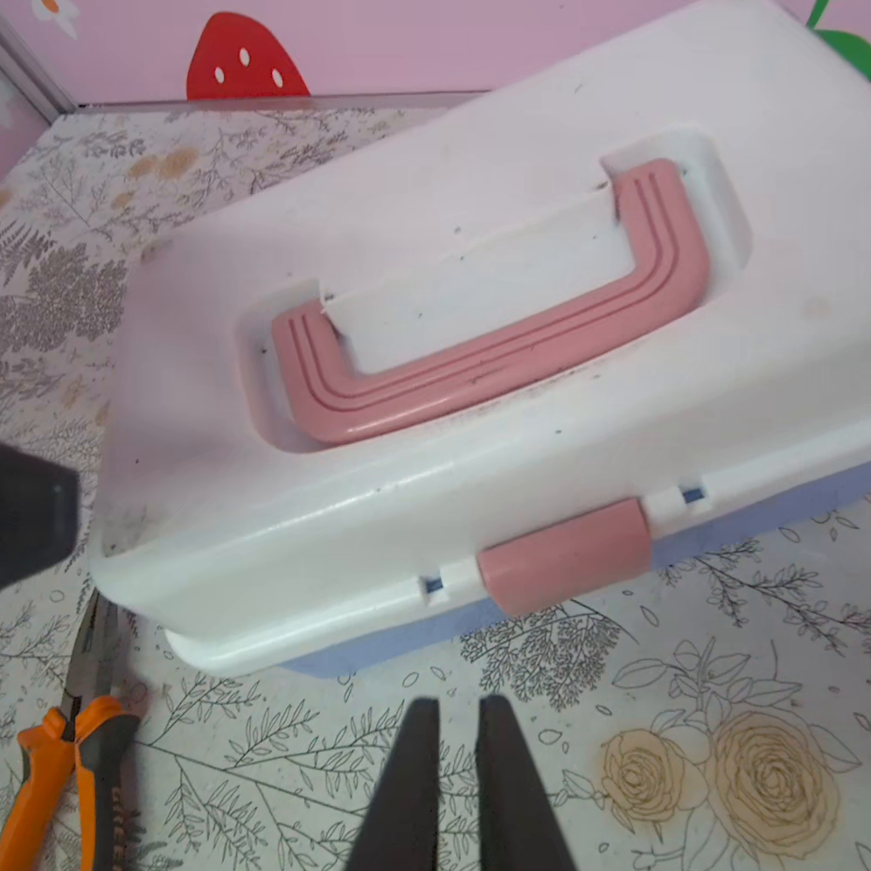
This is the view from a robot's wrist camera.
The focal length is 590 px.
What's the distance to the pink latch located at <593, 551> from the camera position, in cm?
16.7 cm.
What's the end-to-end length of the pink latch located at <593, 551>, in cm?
4.8 cm.
